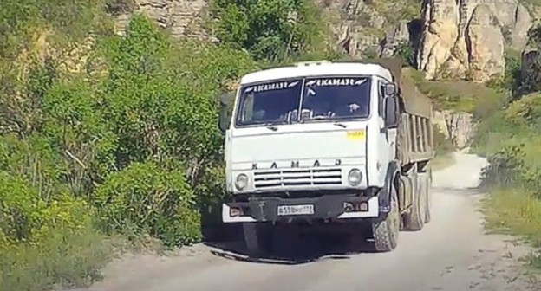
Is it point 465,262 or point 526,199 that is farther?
point 526,199

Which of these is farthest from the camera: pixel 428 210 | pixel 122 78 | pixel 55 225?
pixel 428 210

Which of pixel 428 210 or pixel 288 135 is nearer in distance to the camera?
pixel 288 135

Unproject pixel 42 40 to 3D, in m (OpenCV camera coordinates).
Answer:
(-4.22, -1.95, 18.11)

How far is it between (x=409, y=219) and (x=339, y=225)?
8.82ft

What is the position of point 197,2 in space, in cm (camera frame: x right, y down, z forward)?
(-256, -501, 3409)

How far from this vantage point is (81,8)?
22688mm

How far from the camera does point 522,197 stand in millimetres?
21391

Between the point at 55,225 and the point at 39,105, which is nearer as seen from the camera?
the point at 55,225

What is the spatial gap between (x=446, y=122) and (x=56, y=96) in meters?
56.9

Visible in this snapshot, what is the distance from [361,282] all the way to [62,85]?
6159 millimetres

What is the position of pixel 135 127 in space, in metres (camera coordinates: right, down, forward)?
(-2.11, -0.28, 15.29)

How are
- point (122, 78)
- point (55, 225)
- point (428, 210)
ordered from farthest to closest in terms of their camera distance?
point (428, 210) > point (122, 78) > point (55, 225)

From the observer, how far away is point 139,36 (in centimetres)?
1764

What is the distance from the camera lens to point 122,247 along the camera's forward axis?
14578 millimetres

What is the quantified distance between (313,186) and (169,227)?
120 inches

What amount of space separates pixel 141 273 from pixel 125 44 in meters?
5.51

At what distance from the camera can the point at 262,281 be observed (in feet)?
40.3

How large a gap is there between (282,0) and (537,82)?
1604 inches

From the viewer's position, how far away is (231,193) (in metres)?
13.7

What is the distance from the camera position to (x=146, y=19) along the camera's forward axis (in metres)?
18.9

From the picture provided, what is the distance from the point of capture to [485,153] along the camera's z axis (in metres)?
49.3

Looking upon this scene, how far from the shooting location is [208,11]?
32.8m
